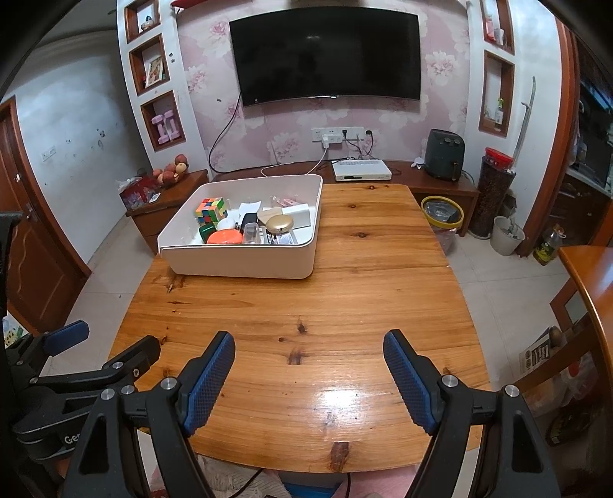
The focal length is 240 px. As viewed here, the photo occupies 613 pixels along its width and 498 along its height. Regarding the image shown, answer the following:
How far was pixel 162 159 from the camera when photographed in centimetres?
128.0

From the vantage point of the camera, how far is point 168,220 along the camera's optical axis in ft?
3.97

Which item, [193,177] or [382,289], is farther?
[193,177]

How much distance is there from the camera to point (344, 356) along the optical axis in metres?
0.31

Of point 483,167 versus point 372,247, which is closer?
point 372,247

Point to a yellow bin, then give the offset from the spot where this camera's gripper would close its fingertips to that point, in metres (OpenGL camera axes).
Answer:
(441, 211), offset (0.732, 0.368, -1.026)

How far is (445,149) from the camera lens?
1.07 metres

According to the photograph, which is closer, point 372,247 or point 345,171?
point 372,247

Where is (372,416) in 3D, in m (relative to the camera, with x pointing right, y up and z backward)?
(0.076, -0.181, -0.246)

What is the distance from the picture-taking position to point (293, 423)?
0.817 feet

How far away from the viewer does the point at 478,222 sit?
1296 mm

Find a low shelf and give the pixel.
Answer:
(422,180)

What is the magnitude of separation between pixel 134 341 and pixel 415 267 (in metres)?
0.54

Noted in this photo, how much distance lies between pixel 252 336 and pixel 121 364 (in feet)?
0.84

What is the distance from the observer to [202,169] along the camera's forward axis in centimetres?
135.0

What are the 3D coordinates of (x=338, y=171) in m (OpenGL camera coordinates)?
(0.156, 0.550, -1.232)

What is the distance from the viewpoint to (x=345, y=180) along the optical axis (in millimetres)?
1216

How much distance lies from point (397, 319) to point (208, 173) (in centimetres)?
155.1

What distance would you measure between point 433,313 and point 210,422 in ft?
1.20
